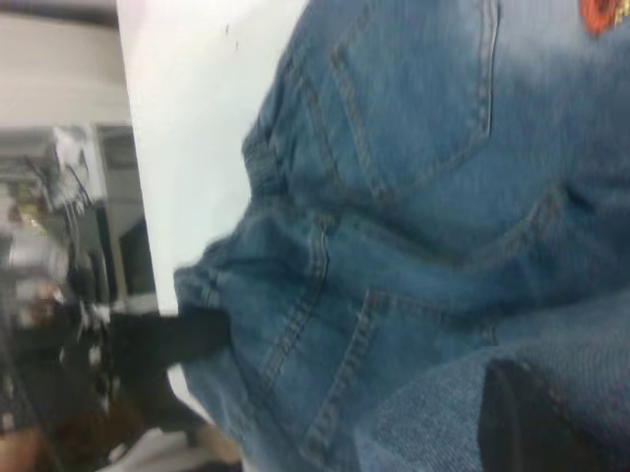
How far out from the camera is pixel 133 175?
5.619 ft

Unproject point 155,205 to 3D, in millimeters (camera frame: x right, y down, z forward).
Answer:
(-228, -53, 884)

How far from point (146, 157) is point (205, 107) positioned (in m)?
0.25

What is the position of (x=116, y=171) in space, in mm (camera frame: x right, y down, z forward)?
(-541, -195, 1687)

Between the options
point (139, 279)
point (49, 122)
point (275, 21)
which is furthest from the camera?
point (139, 279)

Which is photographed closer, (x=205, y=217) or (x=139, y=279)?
(x=205, y=217)

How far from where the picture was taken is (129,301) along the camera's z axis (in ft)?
5.86

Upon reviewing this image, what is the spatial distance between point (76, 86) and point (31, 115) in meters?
0.09

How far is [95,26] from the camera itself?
0.98 metres

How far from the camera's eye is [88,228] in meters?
1.81

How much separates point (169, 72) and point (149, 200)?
23.2 centimetres

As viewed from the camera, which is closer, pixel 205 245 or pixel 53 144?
pixel 205 245

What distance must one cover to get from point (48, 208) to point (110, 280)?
833mm

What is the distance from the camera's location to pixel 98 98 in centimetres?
98.7

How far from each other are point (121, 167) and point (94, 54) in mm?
761

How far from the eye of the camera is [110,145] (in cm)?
167.7

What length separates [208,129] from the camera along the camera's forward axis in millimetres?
668

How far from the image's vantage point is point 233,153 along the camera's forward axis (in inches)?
24.49

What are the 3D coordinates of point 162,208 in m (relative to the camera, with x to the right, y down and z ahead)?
(-0.209, -0.046, 0.856)

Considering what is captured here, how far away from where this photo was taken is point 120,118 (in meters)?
1.05

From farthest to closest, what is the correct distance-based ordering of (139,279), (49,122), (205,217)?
(139,279) → (49,122) → (205,217)

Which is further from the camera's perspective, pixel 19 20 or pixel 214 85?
pixel 19 20

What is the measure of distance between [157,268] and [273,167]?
1.641ft
